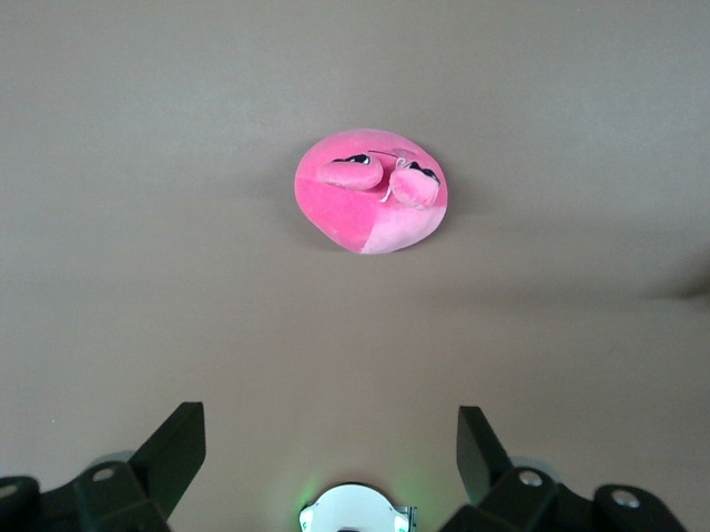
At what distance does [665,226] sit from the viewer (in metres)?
0.562

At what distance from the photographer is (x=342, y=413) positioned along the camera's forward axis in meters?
0.671

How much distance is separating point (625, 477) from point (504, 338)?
0.295 m

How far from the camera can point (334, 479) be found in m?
0.701

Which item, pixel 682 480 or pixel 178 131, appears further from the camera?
pixel 682 480

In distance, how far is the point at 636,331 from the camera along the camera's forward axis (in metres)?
0.598

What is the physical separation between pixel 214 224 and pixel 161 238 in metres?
0.086

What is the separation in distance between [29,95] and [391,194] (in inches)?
21.27

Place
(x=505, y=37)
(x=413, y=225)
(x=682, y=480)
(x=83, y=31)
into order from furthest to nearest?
(x=682, y=480)
(x=83, y=31)
(x=505, y=37)
(x=413, y=225)

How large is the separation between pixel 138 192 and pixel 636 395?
77.8 centimetres

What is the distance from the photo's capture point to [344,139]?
0.486 meters

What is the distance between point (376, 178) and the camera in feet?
1.335

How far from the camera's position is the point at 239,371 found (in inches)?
26.36

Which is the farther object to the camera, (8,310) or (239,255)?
(8,310)

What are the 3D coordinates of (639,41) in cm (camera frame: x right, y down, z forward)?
(33.9, -27.7, 51.4)

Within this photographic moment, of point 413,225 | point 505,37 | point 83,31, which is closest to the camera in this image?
point 413,225

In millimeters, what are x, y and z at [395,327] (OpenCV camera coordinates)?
(54, 83, 630)

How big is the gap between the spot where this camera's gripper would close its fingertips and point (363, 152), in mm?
341

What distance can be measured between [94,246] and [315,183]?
1.273 feet

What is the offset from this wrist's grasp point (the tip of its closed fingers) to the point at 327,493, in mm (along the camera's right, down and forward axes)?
(-39, 302, 533)

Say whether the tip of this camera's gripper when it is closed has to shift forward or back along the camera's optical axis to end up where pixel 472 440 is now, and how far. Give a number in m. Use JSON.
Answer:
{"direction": "back", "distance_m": 0.034}

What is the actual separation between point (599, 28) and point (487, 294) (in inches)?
14.01

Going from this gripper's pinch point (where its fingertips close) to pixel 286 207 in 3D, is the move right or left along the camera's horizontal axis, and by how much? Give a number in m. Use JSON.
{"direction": "left", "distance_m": 0.089}

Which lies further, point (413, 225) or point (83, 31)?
point (83, 31)

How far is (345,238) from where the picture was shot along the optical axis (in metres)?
0.500

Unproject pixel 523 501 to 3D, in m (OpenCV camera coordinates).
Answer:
(0.038, 0.053, 0.097)

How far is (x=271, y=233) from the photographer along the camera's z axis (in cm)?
61.2
